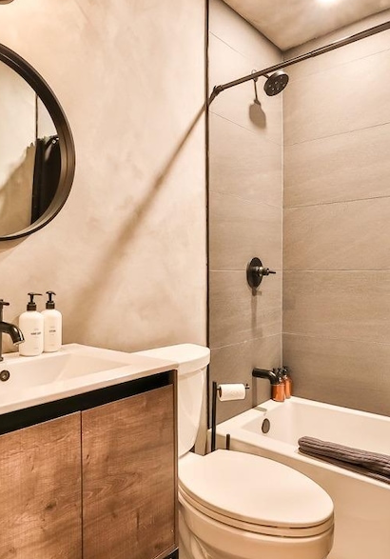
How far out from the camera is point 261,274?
2.45 meters

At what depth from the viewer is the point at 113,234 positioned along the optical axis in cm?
167

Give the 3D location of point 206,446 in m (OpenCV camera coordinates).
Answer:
(0.06, 0.84, 2.10)

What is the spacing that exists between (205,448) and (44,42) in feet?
6.05

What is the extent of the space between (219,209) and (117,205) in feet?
2.27

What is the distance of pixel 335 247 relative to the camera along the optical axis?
2.53 m

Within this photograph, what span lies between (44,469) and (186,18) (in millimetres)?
2023

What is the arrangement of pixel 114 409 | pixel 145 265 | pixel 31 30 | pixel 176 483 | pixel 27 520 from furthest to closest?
pixel 145 265
pixel 31 30
pixel 176 483
pixel 114 409
pixel 27 520

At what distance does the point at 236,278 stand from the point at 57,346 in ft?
3.99

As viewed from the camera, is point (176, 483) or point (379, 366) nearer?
point (176, 483)

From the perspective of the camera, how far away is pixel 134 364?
1131mm

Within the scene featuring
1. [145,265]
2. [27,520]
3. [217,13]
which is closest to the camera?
[27,520]

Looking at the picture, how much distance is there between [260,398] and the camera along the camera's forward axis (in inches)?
97.4

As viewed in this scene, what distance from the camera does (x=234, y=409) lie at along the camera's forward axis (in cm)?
227

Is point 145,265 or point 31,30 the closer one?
point 31,30

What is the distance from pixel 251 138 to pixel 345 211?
2.19 ft

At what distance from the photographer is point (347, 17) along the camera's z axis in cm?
248

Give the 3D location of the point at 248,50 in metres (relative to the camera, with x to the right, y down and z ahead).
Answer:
(0.29, -1.25, 2.48)

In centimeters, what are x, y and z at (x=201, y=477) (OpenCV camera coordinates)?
(2, 69, 146)

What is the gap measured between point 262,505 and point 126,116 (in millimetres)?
1486

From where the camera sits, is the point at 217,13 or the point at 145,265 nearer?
the point at 145,265

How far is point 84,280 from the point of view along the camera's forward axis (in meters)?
1.55

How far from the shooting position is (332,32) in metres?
2.59
